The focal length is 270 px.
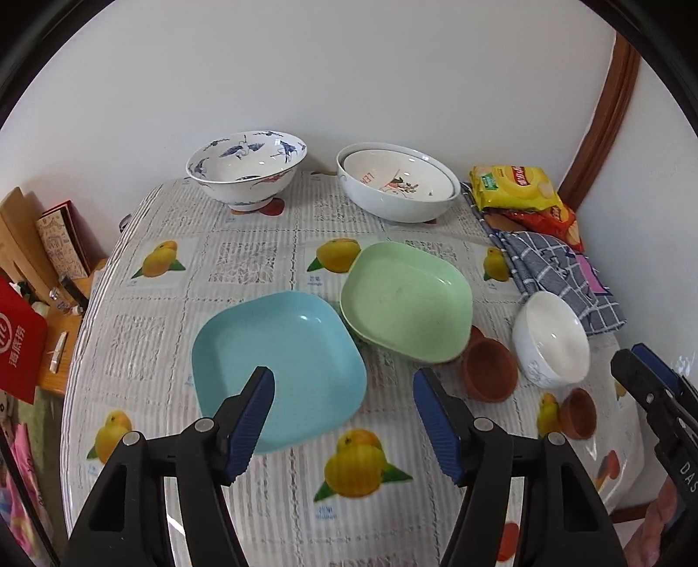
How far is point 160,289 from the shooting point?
27.3 centimetres

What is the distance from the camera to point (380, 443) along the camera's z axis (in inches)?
8.51

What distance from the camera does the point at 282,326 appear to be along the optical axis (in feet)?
0.844

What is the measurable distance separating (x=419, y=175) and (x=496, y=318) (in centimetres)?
28.1

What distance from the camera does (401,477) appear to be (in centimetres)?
19.9

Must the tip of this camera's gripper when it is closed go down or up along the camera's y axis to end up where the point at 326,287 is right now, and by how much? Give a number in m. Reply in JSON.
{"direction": "up", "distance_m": 0.053}

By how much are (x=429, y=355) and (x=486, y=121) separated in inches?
18.71

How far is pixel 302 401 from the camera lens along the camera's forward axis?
0.223 meters

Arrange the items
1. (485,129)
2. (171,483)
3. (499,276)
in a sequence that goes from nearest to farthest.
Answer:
(171,483) → (499,276) → (485,129)

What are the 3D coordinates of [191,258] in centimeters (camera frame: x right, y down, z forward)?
(-19.9, -5.8, 30.5)

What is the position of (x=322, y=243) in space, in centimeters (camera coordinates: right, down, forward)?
(-2.9, -7.7, 34.0)

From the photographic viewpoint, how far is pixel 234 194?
306 mm

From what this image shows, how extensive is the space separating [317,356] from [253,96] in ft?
1.387

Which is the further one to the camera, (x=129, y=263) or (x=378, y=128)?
(x=378, y=128)

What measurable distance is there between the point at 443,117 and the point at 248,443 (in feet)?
1.801

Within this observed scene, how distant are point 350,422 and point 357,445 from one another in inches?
0.88

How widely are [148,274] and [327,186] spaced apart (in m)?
0.315

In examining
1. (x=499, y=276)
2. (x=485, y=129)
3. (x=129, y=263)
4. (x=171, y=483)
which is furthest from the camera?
(x=485, y=129)

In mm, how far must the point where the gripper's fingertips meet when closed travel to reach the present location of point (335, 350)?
113

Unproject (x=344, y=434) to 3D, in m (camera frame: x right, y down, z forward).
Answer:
(0.000, 0.115, 0.218)

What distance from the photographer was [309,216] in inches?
14.70

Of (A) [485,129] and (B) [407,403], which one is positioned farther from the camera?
(A) [485,129]

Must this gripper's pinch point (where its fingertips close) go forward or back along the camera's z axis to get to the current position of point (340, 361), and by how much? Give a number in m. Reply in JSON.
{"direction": "forward", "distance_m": 0.106}

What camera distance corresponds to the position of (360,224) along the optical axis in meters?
0.375

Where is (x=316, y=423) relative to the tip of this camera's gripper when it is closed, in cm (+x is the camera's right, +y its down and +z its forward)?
(-2.4, 6.6, 8.0)

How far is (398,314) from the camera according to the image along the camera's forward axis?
294 millimetres

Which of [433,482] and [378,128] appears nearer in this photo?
[433,482]
